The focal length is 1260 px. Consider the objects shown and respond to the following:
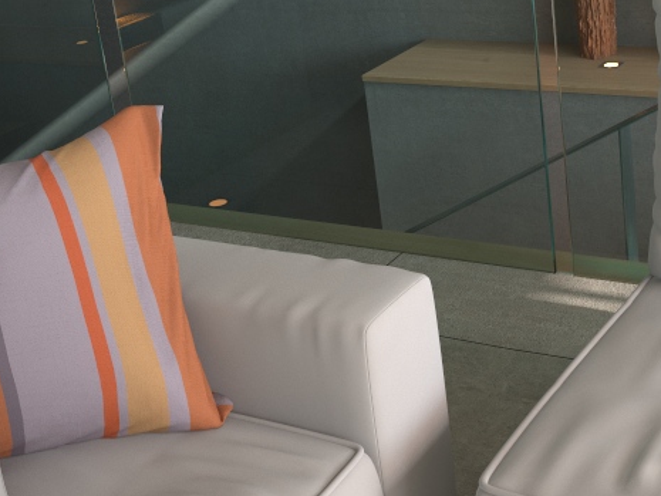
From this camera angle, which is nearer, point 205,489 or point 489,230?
point 205,489

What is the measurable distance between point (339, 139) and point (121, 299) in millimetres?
1599

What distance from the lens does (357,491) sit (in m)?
1.79

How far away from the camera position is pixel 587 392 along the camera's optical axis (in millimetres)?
1846

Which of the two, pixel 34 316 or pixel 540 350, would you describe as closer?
pixel 34 316

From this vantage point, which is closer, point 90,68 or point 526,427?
point 526,427

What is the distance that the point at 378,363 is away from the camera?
1804 millimetres

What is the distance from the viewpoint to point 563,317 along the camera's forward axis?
2932 mm

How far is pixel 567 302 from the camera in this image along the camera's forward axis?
2999 mm

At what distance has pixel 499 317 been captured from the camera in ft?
9.76

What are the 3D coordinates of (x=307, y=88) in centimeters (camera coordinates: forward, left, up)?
(335, 6, 43)

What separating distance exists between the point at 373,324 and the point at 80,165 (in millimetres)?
485

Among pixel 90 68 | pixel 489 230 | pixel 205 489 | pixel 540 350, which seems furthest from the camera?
pixel 90 68

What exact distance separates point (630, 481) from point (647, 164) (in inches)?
54.5

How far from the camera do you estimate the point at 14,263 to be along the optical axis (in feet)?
5.88

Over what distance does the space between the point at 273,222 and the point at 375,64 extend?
0.64 metres

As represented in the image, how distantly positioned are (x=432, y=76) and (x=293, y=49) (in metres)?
0.42

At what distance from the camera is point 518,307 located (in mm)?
3009

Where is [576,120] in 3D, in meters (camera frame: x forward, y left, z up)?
(2.94, -0.58, 0.30)

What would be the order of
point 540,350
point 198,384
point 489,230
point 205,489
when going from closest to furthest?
point 205,489, point 198,384, point 540,350, point 489,230

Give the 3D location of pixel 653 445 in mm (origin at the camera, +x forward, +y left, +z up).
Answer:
(1692, -430, -261)

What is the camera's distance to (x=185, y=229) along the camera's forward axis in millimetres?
3760

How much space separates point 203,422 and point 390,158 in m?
1.53
